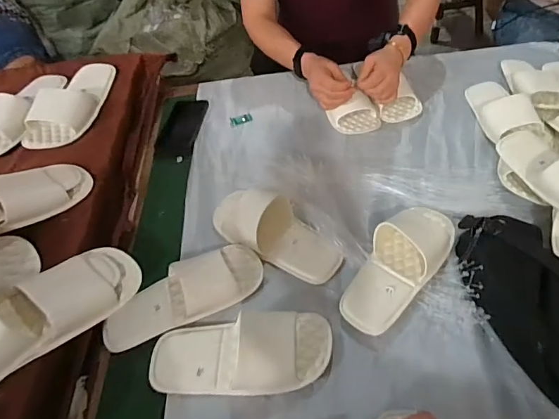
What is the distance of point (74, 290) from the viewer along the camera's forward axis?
53.6 centimetres

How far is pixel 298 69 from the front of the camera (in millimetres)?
856

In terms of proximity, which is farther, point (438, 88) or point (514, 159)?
point (438, 88)

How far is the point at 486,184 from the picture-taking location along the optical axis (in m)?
0.69

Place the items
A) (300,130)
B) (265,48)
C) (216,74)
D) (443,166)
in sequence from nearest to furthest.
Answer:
(443,166) → (300,130) → (265,48) → (216,74)

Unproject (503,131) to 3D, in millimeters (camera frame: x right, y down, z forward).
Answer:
(419, -147, 722)

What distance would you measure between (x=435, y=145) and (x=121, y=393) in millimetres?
641

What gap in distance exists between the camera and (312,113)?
2.848 feet

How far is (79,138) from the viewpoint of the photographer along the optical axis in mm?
763

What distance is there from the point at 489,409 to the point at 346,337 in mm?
187

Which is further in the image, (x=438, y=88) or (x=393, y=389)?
(x=438, y=88)

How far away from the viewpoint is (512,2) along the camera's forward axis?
3.686 ft

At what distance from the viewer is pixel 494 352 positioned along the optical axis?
0.52 metres

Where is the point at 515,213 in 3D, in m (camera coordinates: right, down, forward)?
(0.388, 0.006, 0.643)

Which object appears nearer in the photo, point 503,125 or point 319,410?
point 319,410

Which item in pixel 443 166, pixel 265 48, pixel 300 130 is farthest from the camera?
pixel 265 48

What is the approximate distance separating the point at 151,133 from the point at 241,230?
14.32 inches

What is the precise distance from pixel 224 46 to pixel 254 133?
37.38 inches

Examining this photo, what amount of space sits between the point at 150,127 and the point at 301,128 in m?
0.33

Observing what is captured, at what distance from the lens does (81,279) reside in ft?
1.79

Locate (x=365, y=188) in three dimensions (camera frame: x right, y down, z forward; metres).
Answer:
(0.152, -0.039, 0.706)

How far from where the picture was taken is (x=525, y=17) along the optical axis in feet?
3.61

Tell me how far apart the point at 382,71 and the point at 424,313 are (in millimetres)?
444
